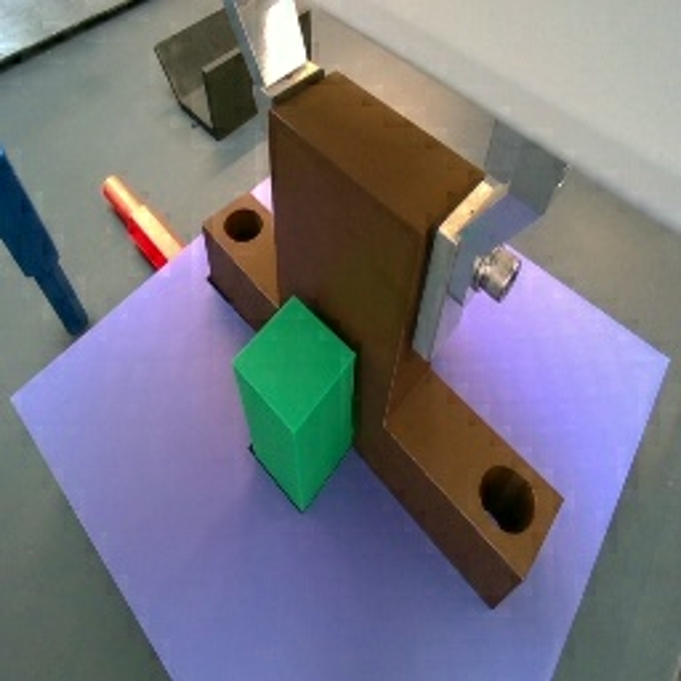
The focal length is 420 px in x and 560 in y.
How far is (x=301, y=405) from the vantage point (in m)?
0.136

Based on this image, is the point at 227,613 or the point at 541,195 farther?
the point at 227,613

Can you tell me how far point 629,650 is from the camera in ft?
0.651

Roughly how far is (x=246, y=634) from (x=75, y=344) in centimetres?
13.8

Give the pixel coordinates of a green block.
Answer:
(293,387)

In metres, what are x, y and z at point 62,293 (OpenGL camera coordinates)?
(-0.169, 0.023, -0.258)

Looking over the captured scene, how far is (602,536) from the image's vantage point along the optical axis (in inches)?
6.70

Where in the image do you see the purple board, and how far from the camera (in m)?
(160,506), 0.173 m

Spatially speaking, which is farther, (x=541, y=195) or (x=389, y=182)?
(x=389, y=182)

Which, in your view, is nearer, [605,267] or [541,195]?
[541,195]

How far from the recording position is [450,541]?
162 millimetres

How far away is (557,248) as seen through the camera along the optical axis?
317 mm

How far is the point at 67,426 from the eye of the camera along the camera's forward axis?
0.620 ft

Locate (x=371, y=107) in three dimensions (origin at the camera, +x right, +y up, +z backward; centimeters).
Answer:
(1.3, 5.9, -13.8)

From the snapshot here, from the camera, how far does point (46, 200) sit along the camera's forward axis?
339mm

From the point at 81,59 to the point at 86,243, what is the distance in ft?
0.723

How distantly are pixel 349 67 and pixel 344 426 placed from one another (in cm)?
35.7

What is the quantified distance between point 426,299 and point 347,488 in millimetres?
80

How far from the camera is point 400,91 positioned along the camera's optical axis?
412mm
